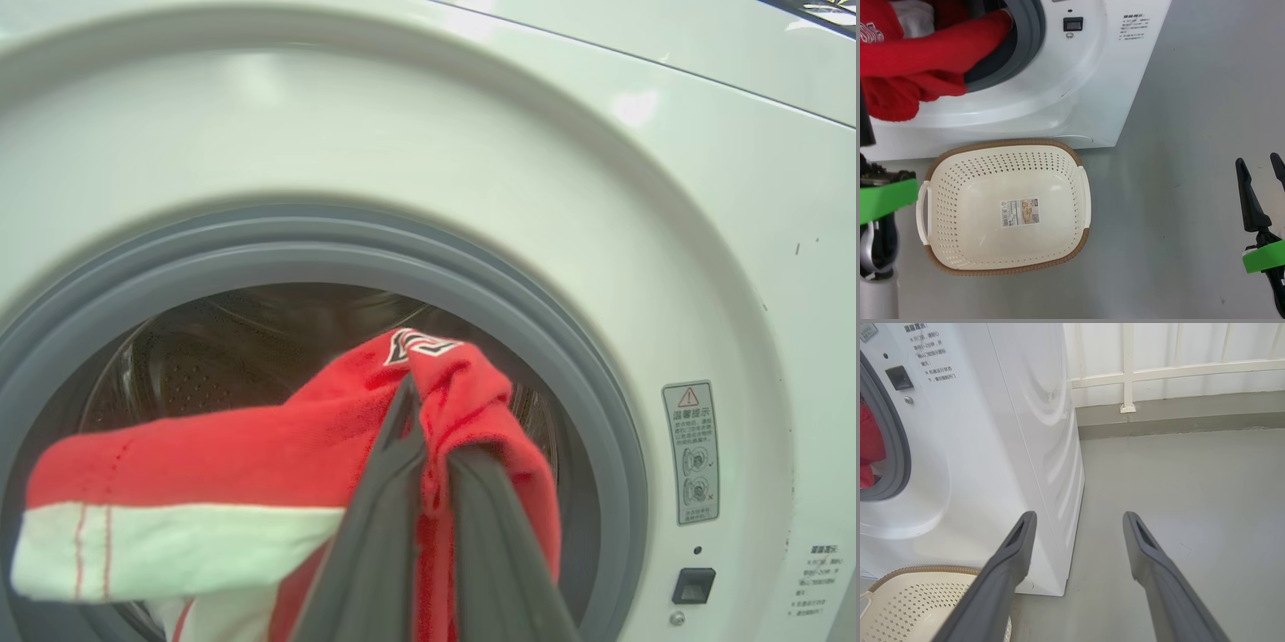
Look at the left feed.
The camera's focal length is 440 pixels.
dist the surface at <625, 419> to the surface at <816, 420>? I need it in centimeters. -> Around 9 cm, point to point.
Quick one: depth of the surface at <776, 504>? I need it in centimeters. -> Around 19 cm.
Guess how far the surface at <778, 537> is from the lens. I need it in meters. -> Close to 0.19 m.
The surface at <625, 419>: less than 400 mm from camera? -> yes
